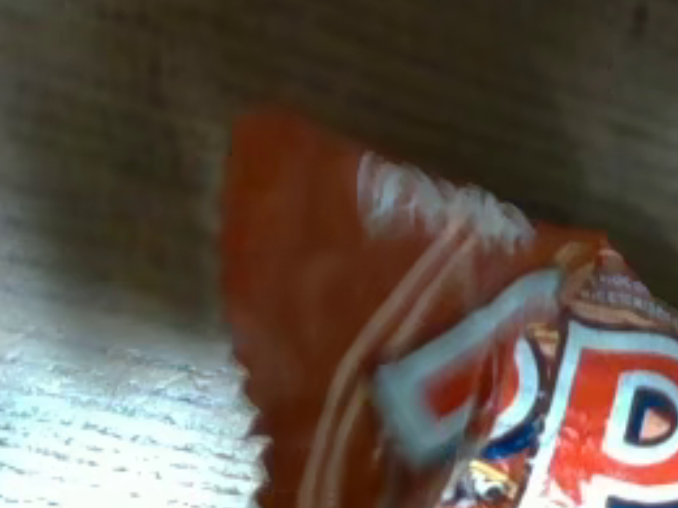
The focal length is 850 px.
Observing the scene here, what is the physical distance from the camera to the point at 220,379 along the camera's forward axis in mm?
124

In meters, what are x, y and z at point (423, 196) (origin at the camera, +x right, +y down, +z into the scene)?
(0.010, -0.006, 0.096)

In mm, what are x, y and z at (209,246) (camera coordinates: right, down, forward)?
(-17, -1, 118)

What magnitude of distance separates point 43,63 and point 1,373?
0.042 meters

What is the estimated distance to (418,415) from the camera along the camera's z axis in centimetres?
9.0

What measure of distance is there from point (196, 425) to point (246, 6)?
0.194ft

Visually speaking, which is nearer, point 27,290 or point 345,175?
point 345,175

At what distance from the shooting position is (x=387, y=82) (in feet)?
0.377

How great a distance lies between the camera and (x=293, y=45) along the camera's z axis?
112mm

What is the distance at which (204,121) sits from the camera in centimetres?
11.4

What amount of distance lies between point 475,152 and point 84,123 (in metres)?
0.051

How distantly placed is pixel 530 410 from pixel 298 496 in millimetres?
27

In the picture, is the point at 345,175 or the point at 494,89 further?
the point at 494,89

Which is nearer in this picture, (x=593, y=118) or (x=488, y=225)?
(x=488, y=225)

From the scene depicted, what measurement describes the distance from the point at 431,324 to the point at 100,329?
0.167 ft

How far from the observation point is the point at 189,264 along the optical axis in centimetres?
11.9

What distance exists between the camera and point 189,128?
0.373 ft

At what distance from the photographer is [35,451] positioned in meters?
0.124

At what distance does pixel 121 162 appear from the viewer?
4.49 inches

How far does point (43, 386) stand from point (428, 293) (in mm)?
60

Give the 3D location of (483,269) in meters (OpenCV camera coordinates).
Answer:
(0.016, 0.002, 0.094)
